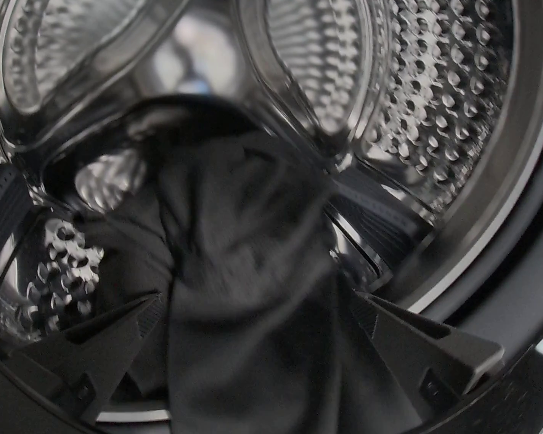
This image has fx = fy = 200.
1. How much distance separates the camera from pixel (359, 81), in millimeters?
239
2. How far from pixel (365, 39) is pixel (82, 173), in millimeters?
400
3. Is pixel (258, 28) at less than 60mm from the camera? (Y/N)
N
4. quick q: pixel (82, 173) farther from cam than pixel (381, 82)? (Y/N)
N
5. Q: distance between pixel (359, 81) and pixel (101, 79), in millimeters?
314
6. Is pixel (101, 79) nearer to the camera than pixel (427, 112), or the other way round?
pixel (101, 79)
